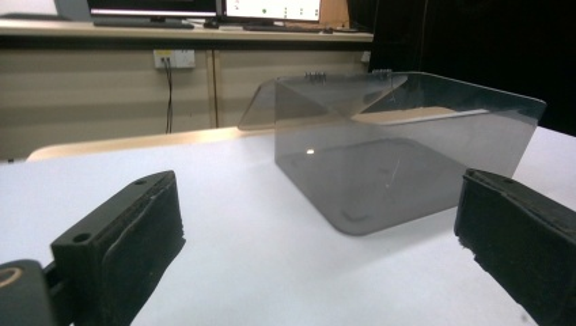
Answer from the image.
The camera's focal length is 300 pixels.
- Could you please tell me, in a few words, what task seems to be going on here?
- Possibly approaching a translucent container
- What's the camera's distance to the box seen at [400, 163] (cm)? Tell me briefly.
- Roughly 23.0 cm.
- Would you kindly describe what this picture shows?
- Two dark gripper fingers are held over a white tabletop facing a translucent grey plastic container, with a desk holding computer monitors in the background.
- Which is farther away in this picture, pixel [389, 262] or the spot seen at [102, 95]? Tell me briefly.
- Probably the spot seen at [102, 95].
